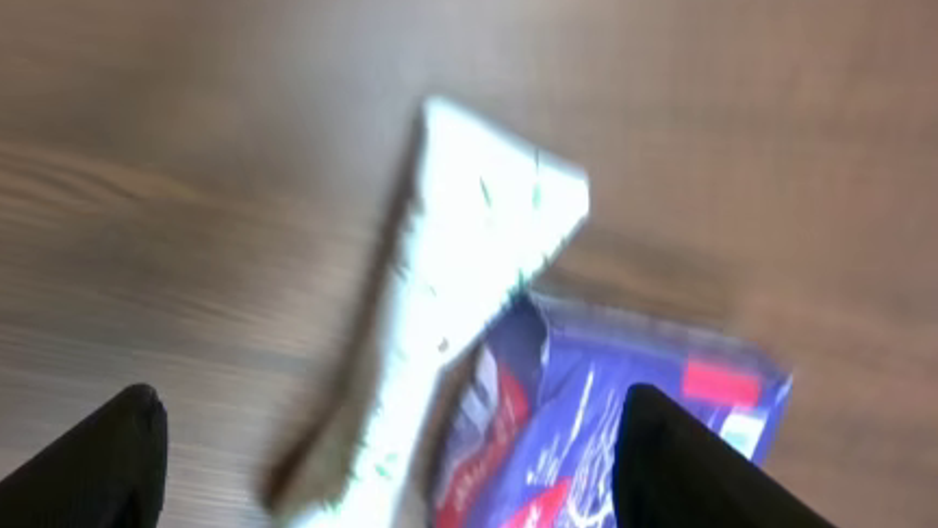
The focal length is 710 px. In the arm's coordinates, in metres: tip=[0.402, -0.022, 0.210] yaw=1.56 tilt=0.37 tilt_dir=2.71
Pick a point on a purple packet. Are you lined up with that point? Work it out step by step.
Purple packet: pixel (522, 485)
Where the gripper would land: (299, 185)
Gap right in the picture: about 0.086 m
Gap up in the picture: about -0.116 m
Picture right, in the arm's axes = (cos(yaw), sin(yaw)) = (cos(1.56), sin(1.56)) = (0.011, 1.000)
Picture up, in the arm's axes = (-sin(yaw), cos(yaw)) = (-1.000, 0.011)
Move = gap right * picture right + gap up * picture up = 0.086 * (0.011, 1.000) + (-0.116) * (-1.000, 0.011) = (0.117, 0.085) m
New position = tip + move = (0.402, -0.022) + (0.117, 0.085) = (0.519, 0.063) m
Length of the move = sqrt(0.117^2 + 0.085^2) = 0.145 m
Lined up (within 0.02 m)? 0.145 >= 0.02, so no
